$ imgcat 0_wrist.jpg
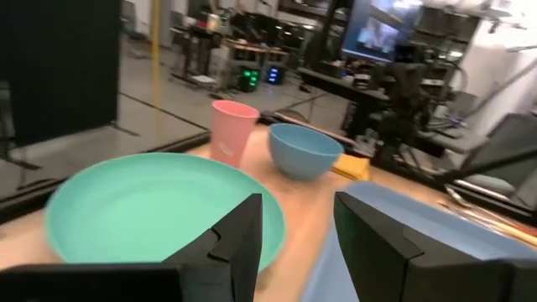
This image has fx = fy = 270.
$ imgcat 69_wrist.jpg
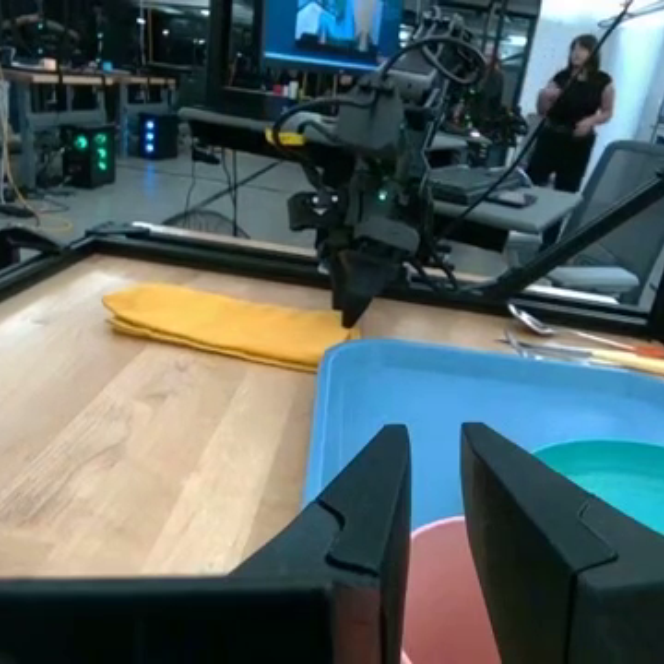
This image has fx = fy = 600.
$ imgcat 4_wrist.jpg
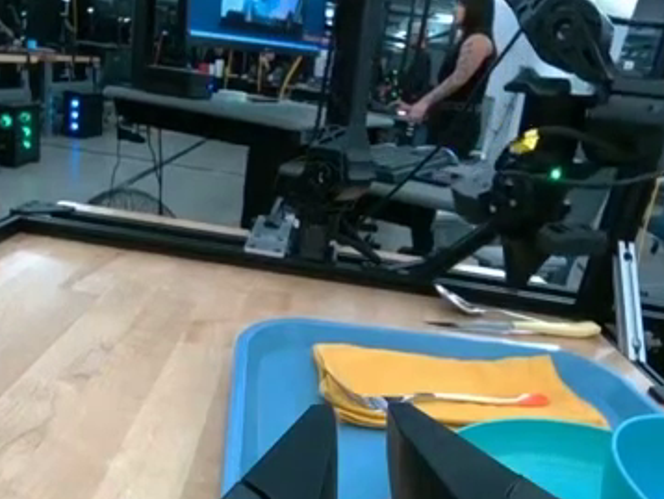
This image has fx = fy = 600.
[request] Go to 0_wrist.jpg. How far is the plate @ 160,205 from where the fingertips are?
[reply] The Euclidean distance from the gripper fingertips to the plate @ 160,205 is 291 millimeters.
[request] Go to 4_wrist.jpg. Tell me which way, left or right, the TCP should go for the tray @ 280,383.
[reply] With the gripper as reference, the tray @ 280,383 sits to the left.
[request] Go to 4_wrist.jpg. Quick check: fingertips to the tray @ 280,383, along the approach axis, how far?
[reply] Looking down the gripper's axis, the fingertips are behind the tray @ 280,383 by 345 millimeters.
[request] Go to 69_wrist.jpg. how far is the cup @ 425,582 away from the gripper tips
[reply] The cup @ 425,582 sits 108 millimeters from the gripper's fingertips.
